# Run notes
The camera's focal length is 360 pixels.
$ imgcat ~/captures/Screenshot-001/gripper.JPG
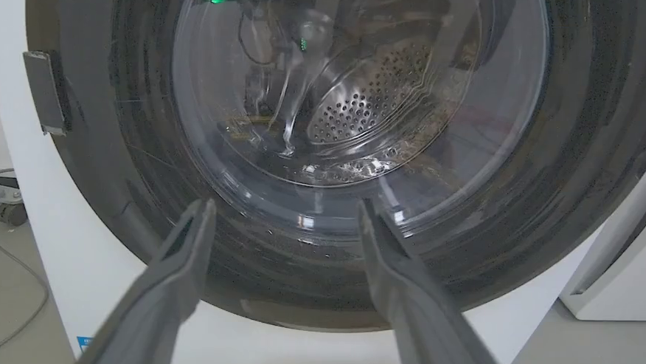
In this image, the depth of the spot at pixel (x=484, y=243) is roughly 357 mm.
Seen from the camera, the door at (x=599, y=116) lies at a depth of 298 mm.
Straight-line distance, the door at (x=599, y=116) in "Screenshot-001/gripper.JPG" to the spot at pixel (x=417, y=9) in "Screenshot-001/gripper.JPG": 170 mm.
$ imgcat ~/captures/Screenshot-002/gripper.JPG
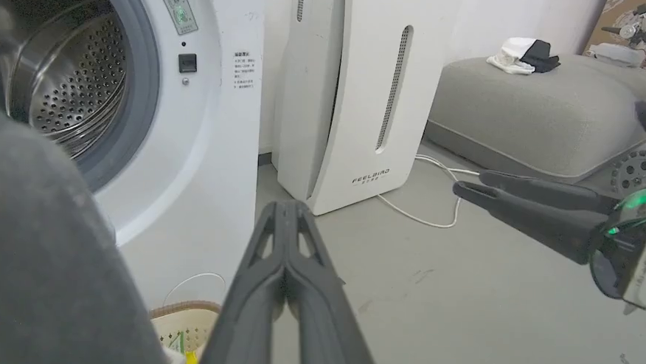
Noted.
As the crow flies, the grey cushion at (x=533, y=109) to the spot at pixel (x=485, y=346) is 707 mm.
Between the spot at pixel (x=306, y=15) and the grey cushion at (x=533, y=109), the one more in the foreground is the spot at pixel (x=306, y=15).
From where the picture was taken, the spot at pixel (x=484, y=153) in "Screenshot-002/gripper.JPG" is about 1246 mm away.
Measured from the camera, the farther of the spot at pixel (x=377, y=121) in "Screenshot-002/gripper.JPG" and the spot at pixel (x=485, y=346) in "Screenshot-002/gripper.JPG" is the spot at pixel (x=377, y=121) in "Screenshot-002/gripper.JPG".
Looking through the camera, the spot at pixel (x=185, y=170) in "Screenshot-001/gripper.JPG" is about 323 mm away.
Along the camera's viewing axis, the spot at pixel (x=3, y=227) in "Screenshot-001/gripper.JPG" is 764 mm out.
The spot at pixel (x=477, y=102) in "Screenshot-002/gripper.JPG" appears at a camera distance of 1222 mm.
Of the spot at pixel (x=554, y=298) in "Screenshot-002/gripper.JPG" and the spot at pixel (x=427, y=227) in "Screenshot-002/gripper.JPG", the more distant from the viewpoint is the spot at pixel (x=427, y=227) in "Screenshot-002/gripper.JPG".
